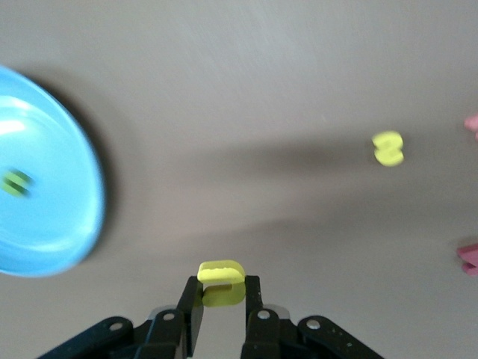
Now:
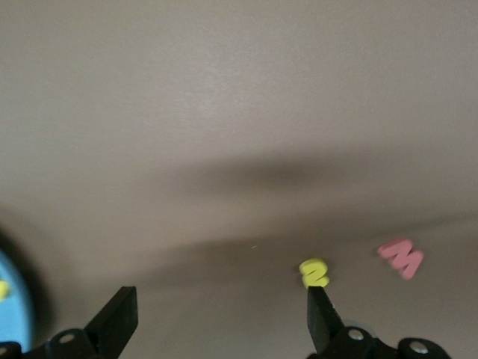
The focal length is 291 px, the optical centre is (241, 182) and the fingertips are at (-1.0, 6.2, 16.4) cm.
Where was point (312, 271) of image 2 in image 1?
[386, 145]
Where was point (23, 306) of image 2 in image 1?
[97, 177]
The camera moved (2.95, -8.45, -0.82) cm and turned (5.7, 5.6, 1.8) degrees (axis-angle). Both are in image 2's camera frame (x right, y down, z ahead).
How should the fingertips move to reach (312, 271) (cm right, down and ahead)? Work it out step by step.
Match in image 1: (386, 145)
Lens distortion: small
With the camera's turn undone = (386, 145) rotated by (-5.7, -5.6, -1.8) degrees = (350, 171)
Parallax in y = 171 - 271 = -100 px
Pixels from centre = 171 - 182 = -11 px
Depth = (focal length * move down - pixels from centre * move ahead) / parallax = (291 * (-8.45) - (-11) * (-0.82)) / (-100) = (-2458.95 - 9.02) / (-100) = -2467.97 / (-100) = 24.7 cm
Right of the camera = (x - centre x) * depth / focal length = (312 - 241) * 24.7 / 291 = 6.0 cm
Down from the camera = (y - centre y) * depth / focal length = (271 - 182) * 24.7 / 291 = 7.6 cm
From the fingertips = (right, down, depth) - fingertips = (6.0, 7.6, 24.7) - (-1.0, 6.2, 16.4) = (7.0, 1.4, 8.3) cm
Between the fingers? no
